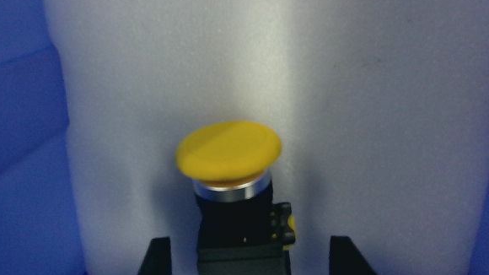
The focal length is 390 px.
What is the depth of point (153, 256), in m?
0.136
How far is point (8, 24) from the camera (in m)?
0.142
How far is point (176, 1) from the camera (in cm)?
15.4
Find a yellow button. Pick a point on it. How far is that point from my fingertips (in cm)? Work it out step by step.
Where the fingertips would meet: at (249, 256), depth ≈ 16.0 cm
Yellow button: at (229, 149), depth ≈ 15.5 cm
Forward = object depth − fingertip depth = 15.5 − 16.0 = -0.5 cm
Right of the fingertips ≈ -0.8 cm
Down from the fingertips ≈ -4.4 cm
Total distance = √(forward² + right² + down²) = √((-0.5)² + (-0.8)² + (-4.4)²) = 4.5 cm
